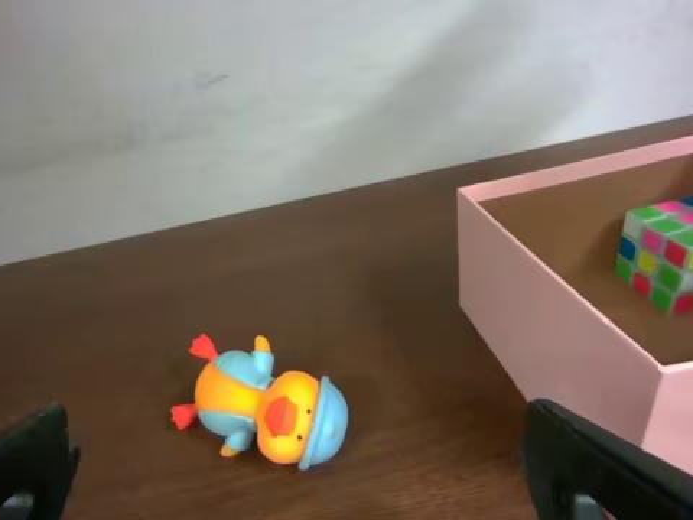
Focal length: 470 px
- In a left-right mirrored copy of the photo, which side of the orange-and-blue duck at (286,410) is the colourful puzzle cube at (690,250) on, left or right?
- left
- Would panning the wrist camera slightly left bring the colourful puzzle cube at (690,250) nearer the image centre?
- no
- Tearing strips off a print of this image starting at its top, which of the colourful puzzle cube at (690,250) or the orange-and-blue duck at (286,410) is torn away first?
- the colourful puzzle cube
- Turn the image a quarter turn counterclockwise. Which of the colourful puzzle cube at (690,250) or the orange-and-blue duck at (286,410) would then be further left?
- the colourful puzzle cube
